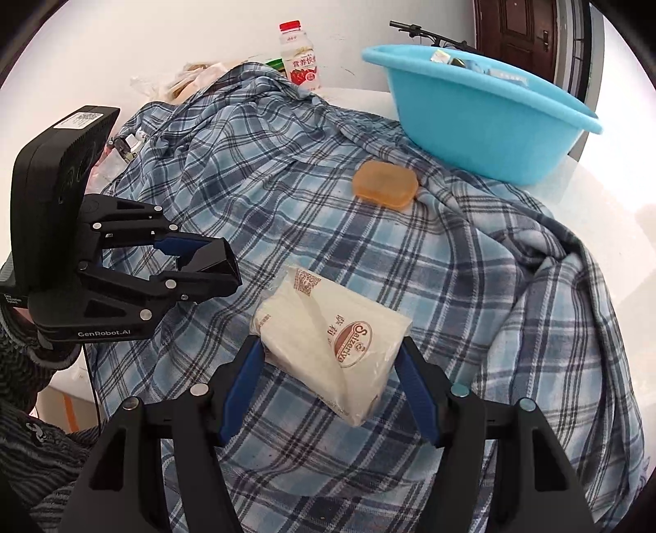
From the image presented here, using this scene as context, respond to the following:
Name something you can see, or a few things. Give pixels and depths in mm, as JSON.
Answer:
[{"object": "white napkin pack", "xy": [332, 340], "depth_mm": 111}, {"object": "box", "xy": [217, 256], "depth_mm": 157}]

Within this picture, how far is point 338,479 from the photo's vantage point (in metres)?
0.107

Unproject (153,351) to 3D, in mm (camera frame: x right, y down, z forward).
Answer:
(-164, 72, 191)

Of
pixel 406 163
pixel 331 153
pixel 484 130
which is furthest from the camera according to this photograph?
pixel 331 153

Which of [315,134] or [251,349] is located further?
[315,134]

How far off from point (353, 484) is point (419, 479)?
0.036 metres

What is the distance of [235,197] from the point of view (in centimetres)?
26.4

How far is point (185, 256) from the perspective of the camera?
17.1 centimetres

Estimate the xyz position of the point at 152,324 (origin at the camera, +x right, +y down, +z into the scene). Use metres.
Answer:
(-0.094, 0.027, 0.111)

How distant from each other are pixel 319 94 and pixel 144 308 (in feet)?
1.659

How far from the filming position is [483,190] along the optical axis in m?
0.197

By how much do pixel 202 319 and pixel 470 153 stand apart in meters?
0.290

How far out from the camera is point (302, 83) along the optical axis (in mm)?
389

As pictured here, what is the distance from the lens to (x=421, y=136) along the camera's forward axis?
0.232 meters

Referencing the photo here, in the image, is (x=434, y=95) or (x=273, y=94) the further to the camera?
(x=273, y=94)

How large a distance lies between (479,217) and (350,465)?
19.6 cm

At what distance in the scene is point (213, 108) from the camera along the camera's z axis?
32.9 centimetres

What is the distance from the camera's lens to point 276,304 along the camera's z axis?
0.126m
